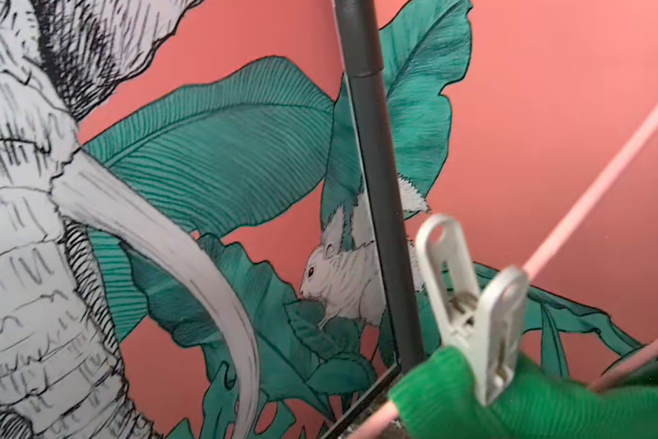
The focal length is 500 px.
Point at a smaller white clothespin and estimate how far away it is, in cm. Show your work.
Location: (476, 317)
Endpoints: (435, 318), (527, 289)
Span in pixels = √((527 - 435)² + (318 - 289)²) = 96 px
Physical span ≈ 2.5 cm
Depth = focal length · physical span / span in pixels = 500 · 2.5 / 96 = 13.0 cm
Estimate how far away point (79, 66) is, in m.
0.468
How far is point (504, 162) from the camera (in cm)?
62.0
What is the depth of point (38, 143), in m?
0.457
